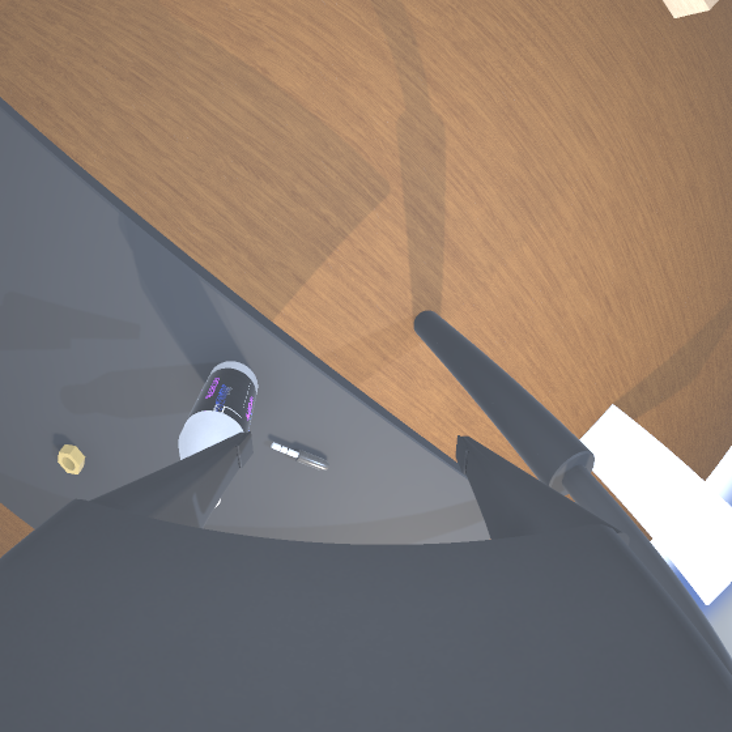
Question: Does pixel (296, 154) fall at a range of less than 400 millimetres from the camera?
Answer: no

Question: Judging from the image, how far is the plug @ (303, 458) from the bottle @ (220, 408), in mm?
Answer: 137

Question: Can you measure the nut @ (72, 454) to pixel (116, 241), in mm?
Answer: 255

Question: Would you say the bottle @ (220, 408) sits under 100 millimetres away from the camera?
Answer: no

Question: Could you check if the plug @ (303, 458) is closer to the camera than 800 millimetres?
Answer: yes

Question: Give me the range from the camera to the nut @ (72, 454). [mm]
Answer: 295

